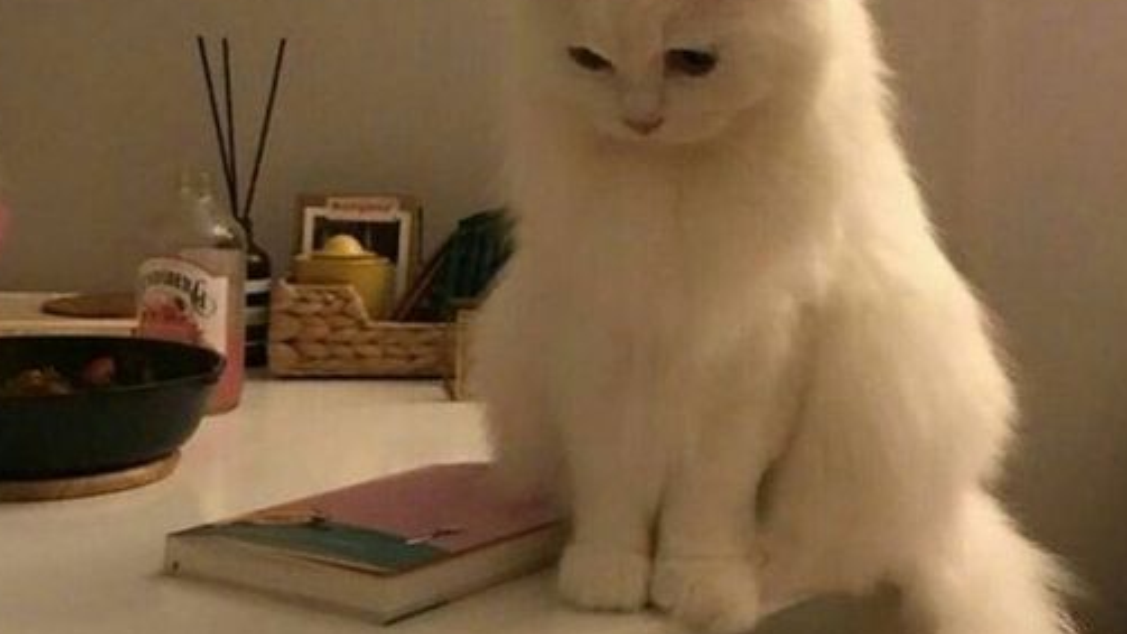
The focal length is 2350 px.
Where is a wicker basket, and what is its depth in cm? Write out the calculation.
Location: (350, 339)
Edge pixels: (269, 321), (455, 359)
Size in the image = sqrt((455 - 269)**2 + (359 - 321)**2) = 190 px
Actual size ~ 16.0 cm
Depth = focal length * actual size / size in the image = 2350 * 16.0 / 190 = 197.9 cm
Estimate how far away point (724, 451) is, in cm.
149.6
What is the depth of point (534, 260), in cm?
152.8
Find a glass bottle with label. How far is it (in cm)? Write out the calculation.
Location: (198, 283)
Edge pixels: (182, 173), (216, 411)
Size in the image = sqrt((216 - 182)**2 + (411 - 173)**2) = 240 px
Actual size ~ 18.9 cm
Depth = focal length * actual size / size in the image = 2350 * 18.9 / 240 = 185.1 cm
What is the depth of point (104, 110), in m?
2.045
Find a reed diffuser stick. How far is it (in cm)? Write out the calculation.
Location: (265, 128)
Edge pixels: (245, 218), (283, 39)
Size in the image = sqrt((283 - 245)**2 + (218 - 39)**2) = 183 px
Actual size ~ 16.0 cm
Depth = focal length * actual size / size in the image = 2350 * 16.0 / 183 = 205.5 cm
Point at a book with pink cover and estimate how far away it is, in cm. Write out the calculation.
Location: (377, 541)
Edge pixels: (166, 558), (561, 527)
Size in the image = sqrt((561 - 166)**2 + (558 - 527)**2) = 396 px
Actual size ~ 25.0 cm
Depth = focal length * actual size / size in the image = 2350 * 25.0 / 396 = 148.4 cm
